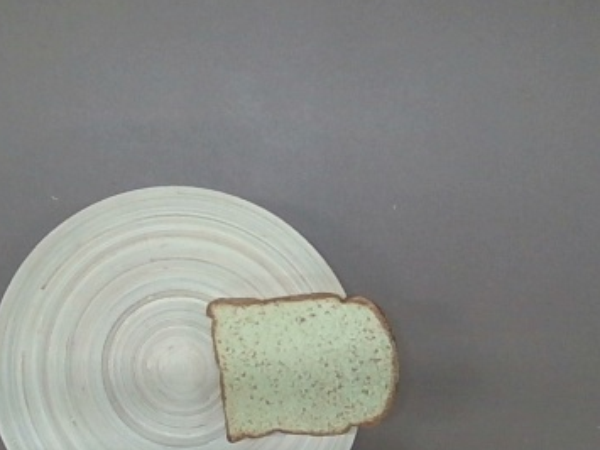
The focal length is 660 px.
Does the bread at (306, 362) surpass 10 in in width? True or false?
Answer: false
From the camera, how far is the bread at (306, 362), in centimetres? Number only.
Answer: 50.3
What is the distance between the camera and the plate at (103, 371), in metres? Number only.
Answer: 0.548
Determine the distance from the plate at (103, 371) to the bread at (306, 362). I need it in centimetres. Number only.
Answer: 17.3
